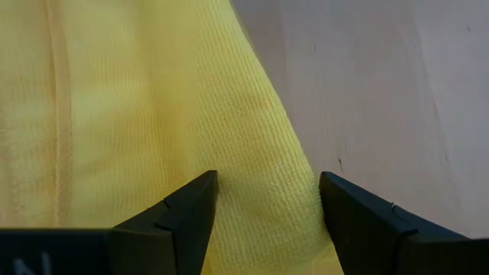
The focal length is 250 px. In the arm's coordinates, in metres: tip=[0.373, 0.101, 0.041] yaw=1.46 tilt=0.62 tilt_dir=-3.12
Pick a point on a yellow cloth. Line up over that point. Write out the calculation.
Yellow cloth: pixel (140, 102)
Spot straight below the gripper: (269, 182)
Error right in the image ≈ -0.070 m
Error up in the image ≈ 0.045 m
Image right, in the arm's axes = (cos(yaw), sin(yaw)) = (cos(1.46), sin(1.46)) = (0.111, 0.994)
Image up, in the arm's axes = (-sin(yaw), cos(yaw)) = (-0.994, 0.111)
Move = error right * image right + error up * image up = -0.070 * (0.111, 0.994) + 0.045 * (-0.994, 0.111) = (-0.052, -0.065) m
New position = tip + move = (0.373, 0.101) + (-0.052, -0.065) = (0.321, 0.036) m
Distance to move = sqrt((-0.052)^2 + (-0.065)^2) = 0.083 m
Lined up before the move (within 0.02 m)? 0.083 >= 0.02, so no
